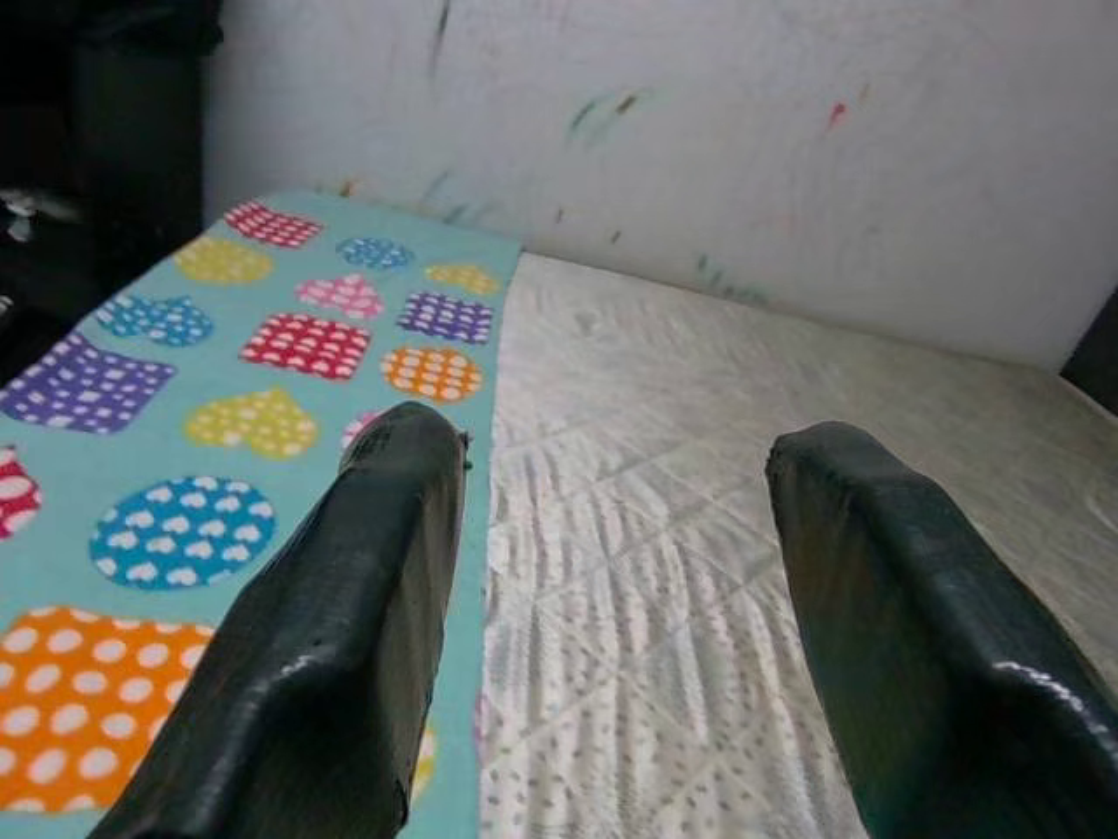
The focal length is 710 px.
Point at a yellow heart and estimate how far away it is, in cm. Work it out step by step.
Pixel: (266, 420)
Endpoints: (199, 408), (316, 432)
Span in pixels = √((316 - 199)² + (432 - 408)²) = 119 px
True span ≈ 12.1 cm
Depth = focal length · true span / span in pixels = 710 · 12.1 / 119 = 72.2 cm
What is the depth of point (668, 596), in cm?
66.8
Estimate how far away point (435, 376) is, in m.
0.905
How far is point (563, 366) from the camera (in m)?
1.025
